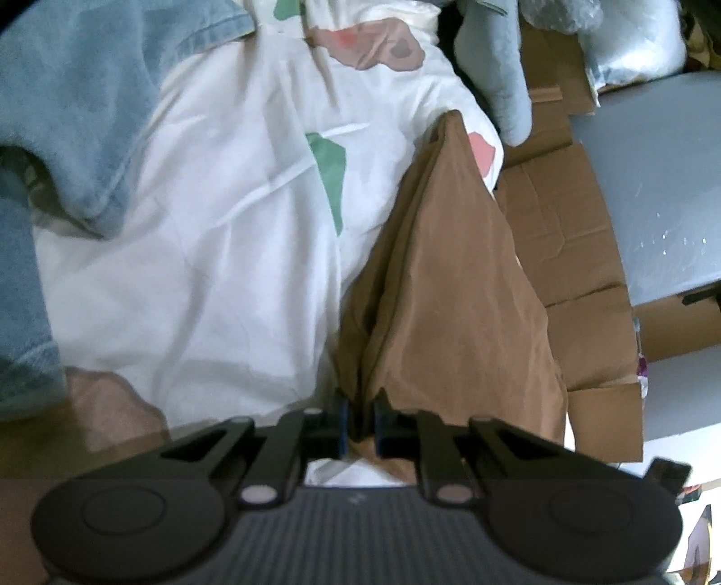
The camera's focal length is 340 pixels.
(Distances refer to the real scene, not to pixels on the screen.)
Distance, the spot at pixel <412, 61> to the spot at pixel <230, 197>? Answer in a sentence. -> In the real scene, the spot at pixel <412, 61> and the spot at pixel <230, 197> are separated by 28.3 centimetres, point to point.
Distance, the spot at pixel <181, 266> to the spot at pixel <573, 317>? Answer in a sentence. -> In the real scene, the spot at pixel <181, 266> and the spot at pixel <573, 317> are separated by 71.4 centimetres, point to point.
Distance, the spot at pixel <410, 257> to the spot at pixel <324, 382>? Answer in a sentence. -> In the real scene, the spot at pixel <410, 257> and the spot at pixel <324, 382> are separated by 9.3 centimetres, point to point.
